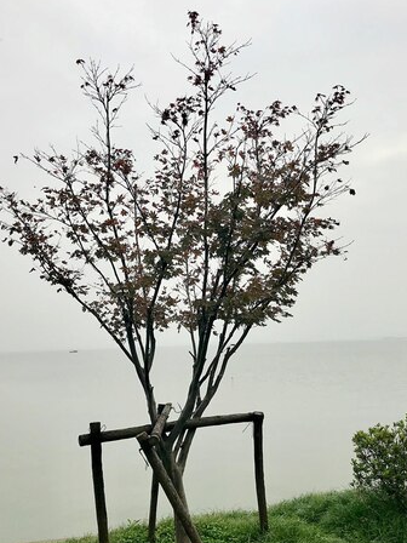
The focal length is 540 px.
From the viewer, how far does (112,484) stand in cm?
1086

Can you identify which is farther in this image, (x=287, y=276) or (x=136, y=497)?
(x=136, y=497)

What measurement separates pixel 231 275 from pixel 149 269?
0.73 meters

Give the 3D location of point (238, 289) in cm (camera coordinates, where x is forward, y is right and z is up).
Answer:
(457, 29, -15)

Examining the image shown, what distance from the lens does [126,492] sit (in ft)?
33.2

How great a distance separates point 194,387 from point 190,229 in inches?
53.7

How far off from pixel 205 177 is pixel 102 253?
1131 mm

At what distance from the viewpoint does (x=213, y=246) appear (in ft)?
15.0

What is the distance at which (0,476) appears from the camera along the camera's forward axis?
1227 cm

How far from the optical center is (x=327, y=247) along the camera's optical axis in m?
4.72

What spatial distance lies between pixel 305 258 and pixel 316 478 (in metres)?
7.09

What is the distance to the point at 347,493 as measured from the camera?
591cm

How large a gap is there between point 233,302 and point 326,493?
3.63 m

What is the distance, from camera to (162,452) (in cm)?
451

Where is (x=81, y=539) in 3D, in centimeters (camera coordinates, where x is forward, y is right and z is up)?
(593, -134, -296)

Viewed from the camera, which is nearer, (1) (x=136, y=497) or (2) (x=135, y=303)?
(2) (x=135, y=303)

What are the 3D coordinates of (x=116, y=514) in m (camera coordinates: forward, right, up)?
(8.81, -1.42, -3.98)

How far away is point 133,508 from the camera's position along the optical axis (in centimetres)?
906

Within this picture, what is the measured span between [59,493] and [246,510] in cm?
507

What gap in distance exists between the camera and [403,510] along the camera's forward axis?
4.81 m
